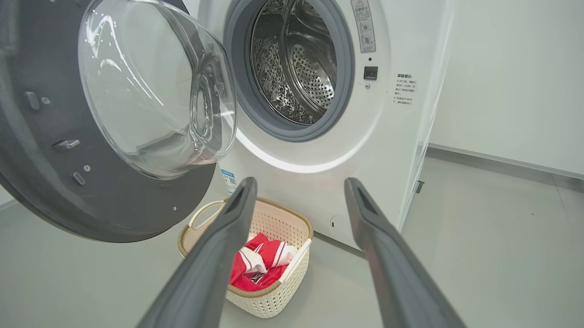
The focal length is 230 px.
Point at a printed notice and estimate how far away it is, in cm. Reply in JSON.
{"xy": [406, 83], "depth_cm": 33.0}
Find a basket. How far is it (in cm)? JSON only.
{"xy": [276, 221], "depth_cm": 58.9}
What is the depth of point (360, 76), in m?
0.378
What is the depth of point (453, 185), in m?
0.816
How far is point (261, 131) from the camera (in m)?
0.568
